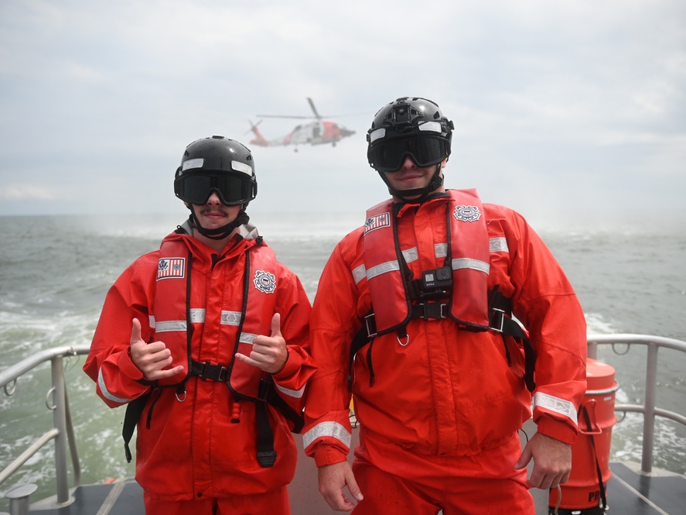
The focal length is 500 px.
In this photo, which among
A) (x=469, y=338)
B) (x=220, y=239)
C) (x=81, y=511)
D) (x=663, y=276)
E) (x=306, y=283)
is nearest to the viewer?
(x=469, y=338)

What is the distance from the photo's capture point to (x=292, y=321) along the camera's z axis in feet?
7.01

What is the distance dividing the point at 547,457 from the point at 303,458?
1.45 m

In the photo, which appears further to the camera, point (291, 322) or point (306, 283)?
point (306, 283)

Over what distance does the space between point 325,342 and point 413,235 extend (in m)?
0.55

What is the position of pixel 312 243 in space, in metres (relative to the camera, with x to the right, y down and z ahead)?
(-2.30, -1.06, 38.15)

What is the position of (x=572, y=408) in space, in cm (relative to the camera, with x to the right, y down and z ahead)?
(77, 51, 170)

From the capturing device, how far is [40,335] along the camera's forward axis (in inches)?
463

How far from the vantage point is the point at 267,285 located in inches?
84.8

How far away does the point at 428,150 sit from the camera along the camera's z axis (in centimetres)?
204

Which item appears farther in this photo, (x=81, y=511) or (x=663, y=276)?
(x=663, y=276)

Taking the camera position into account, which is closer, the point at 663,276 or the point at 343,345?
the point at 343,345

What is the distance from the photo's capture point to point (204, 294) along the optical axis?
2.11 meters

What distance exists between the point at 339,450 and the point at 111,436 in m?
6.10

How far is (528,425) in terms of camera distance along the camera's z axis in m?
2.75

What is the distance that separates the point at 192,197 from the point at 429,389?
127 cm

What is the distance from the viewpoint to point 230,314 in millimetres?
2072

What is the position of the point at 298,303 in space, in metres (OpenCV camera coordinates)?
(-0.19, 0.20, 2.17)

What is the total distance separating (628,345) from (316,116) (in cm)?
4125

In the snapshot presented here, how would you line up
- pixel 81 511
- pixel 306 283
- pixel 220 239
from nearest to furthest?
pixel 220 239, pixel 81 511, pixel 306 283

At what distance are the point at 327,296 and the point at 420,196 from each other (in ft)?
1.83

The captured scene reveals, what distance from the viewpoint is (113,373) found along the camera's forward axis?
1870mm

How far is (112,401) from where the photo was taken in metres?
1.91
